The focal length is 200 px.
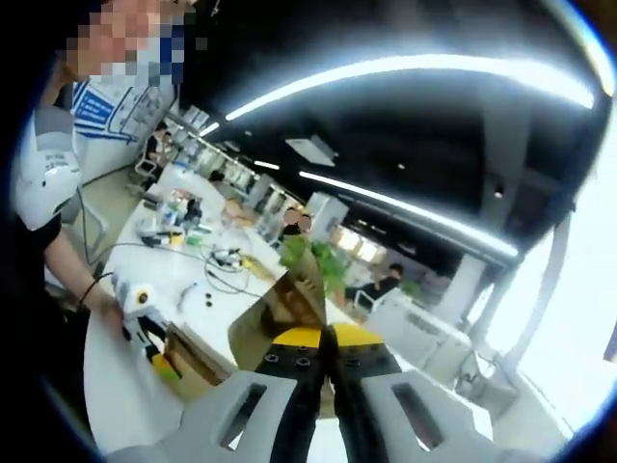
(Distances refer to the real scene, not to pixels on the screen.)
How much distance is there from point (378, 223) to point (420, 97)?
154.60 inches

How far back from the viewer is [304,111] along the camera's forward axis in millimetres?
3065

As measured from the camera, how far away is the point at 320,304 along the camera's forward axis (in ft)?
0.368

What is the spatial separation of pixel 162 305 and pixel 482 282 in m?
5.730

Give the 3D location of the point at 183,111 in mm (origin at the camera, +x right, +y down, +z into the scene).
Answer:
(-3711, -3170, 3717)

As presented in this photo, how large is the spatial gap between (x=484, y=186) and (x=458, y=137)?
0.960 meters

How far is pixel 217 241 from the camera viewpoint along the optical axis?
1054mm

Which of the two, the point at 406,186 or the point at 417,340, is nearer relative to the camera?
the point at 417,340

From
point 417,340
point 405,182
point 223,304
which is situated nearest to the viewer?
point 223,304

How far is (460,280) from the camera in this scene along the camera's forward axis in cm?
424.4

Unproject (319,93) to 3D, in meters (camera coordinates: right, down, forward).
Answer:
(-0.075, -2.018, 2.483)

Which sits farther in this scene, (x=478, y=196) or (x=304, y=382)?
(x=478, y=196)

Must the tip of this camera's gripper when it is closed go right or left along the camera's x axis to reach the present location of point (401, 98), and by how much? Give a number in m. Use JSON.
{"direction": "right", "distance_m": 0.882}

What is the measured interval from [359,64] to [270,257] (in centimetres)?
180.1

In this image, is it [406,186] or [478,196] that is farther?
[406,186]

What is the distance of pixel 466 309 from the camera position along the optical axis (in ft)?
12.645

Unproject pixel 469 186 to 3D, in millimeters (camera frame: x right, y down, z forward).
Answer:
(2221, -698, 2531)

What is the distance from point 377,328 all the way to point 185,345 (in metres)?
1.164

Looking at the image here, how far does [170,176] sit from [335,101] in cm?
265.1

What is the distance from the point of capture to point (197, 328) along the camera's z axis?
399mm

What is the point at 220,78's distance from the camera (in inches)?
109.33

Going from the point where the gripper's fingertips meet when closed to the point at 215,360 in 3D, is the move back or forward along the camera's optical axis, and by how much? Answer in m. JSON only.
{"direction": "forward", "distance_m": 0.062}

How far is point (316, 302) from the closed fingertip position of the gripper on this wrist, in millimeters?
26

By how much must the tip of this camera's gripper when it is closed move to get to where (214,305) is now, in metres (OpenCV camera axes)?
(-0.354, 0.173, 0.413)

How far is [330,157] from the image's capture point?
382.8 cm

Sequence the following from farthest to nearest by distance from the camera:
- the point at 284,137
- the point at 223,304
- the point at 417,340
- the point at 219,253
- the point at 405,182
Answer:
the point at 284,137, the point at 405,182, the point at 417,340, the point at 219,253, the point at 223,304

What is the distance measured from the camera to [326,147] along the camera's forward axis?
374.5 cm
